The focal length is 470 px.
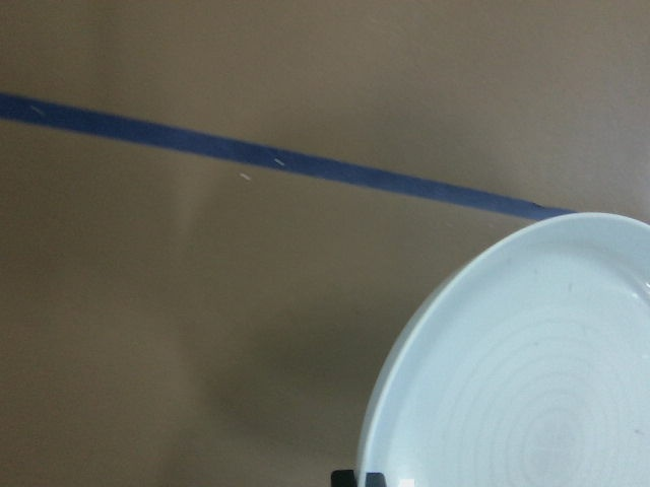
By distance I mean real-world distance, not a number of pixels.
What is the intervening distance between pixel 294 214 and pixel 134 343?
8.5cm

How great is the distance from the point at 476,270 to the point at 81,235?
149 mm

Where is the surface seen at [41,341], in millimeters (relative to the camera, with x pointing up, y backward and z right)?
(-36, -180, -108)

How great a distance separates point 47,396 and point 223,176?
111 mm

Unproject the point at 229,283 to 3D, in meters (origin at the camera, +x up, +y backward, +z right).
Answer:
(-0.016, -0.204, -0.042)

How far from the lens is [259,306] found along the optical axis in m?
0.210

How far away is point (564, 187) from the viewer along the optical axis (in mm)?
269

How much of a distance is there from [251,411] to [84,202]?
11.4cm

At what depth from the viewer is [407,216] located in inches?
9.19

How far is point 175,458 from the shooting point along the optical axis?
0.203 metres

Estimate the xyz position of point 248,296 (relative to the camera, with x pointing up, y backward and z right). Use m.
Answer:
(-0.022, -0.208, -0.034)

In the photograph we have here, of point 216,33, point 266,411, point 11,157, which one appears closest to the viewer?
point 11,157

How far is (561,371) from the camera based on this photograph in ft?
0.615

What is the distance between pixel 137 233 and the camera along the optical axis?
18.8 centimetres

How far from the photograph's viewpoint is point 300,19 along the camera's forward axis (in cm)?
20.3

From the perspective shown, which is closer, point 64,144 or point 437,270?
point 64,144

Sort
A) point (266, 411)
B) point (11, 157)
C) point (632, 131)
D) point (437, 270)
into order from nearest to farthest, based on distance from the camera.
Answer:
point (11, 157), point (266, 411), point (437, 270), point (632, 131)

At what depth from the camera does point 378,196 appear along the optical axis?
0.226 m

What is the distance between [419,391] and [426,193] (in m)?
0.104

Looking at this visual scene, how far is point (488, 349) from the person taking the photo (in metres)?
0.178

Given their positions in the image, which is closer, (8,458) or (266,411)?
(8,458)

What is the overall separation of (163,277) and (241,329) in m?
0.041
